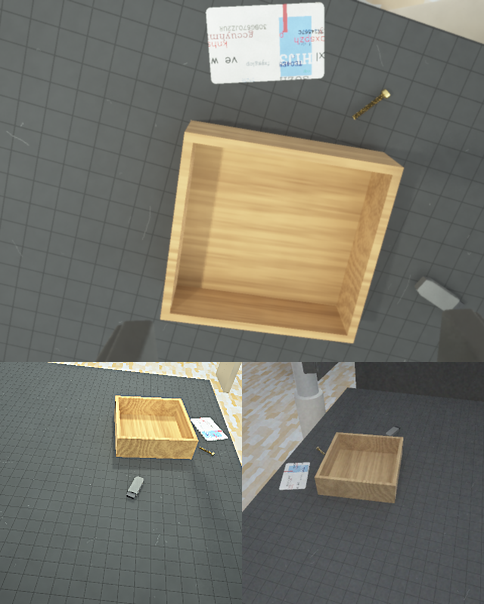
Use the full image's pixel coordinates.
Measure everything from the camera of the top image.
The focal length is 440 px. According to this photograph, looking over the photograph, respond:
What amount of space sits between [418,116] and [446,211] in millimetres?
89

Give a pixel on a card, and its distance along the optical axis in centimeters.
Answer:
[265, 42], 32.8 centimeters

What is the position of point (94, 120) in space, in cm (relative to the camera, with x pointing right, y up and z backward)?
(-11.4, 4.7, -34.5)

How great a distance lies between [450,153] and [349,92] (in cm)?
10.0

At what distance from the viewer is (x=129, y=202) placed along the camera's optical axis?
0.366 meters

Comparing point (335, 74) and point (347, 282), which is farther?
point (347, 282)

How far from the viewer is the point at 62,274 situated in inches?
15.20

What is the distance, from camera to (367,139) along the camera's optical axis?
352mm

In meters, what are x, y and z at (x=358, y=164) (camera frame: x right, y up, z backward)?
(0.083, 0.012, -0.311)

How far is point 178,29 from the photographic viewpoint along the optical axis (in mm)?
325

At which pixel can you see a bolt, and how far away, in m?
(371,104), 0.338 m

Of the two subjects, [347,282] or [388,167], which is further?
[347,282]

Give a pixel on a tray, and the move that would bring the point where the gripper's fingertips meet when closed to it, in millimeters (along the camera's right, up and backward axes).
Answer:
(276, 232), offset (13, 3, -248)

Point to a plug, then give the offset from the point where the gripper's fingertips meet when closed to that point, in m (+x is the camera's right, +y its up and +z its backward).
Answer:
(437, 294), offset (0.159, -0.055, -0.262)

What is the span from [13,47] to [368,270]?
31.3 cm

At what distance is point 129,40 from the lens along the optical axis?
0.327m

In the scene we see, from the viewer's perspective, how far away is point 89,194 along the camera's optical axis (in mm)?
364

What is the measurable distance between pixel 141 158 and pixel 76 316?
162 millimetres

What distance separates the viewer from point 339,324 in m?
0.369

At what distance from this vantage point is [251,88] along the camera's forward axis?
0.339m
